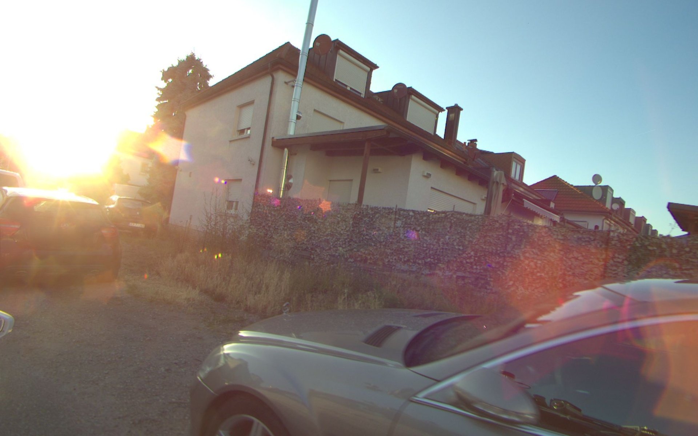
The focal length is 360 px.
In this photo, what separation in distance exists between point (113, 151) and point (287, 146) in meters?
30.1

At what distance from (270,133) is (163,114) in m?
12.9

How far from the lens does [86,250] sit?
548 centimetres

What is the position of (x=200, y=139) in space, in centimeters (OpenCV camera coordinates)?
(-640, -363, 1534)

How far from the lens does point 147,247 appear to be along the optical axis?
11.2 m

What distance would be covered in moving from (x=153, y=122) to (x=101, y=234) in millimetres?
17841

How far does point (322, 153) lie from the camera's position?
10.9m

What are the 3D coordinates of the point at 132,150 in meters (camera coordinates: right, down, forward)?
(-20.75, -7.04, 34.17)

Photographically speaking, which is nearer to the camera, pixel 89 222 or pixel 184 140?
pixel 89 222

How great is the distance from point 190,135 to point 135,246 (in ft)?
23.1

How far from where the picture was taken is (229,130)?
13298mm

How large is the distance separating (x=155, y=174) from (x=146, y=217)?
744 cm

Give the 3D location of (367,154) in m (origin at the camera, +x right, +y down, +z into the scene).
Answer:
(0.39, -1.59, 8.10)

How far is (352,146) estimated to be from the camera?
9.20m

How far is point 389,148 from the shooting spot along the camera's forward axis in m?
8.46

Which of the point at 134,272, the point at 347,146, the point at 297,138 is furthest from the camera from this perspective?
the point at 297,138

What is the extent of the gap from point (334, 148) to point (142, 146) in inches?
1328

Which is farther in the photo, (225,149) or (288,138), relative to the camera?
(225,149)

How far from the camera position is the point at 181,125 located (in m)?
20.0

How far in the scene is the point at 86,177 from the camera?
2872 cm

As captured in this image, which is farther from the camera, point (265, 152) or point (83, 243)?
point (265, 152)

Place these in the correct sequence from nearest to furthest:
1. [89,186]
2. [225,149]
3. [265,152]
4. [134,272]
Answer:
1. [134,272]
2. [265,152]
3. [225,149]
4. [89,186]

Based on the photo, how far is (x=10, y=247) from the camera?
486 centimetres
